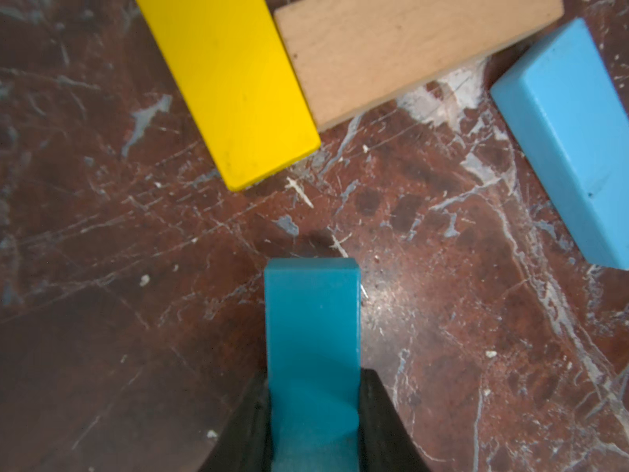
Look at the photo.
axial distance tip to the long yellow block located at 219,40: 2.1 centimetres.
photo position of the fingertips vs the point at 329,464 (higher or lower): Higher.
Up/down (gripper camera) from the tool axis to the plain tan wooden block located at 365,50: Up.
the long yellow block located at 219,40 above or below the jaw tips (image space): Above.
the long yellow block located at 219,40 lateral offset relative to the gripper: Left by 2.5 centimetres.
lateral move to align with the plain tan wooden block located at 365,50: Right by 1.5 centimetres.
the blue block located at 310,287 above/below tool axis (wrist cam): Up by 4.0 centimetres.
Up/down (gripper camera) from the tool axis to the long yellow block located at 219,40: Up.
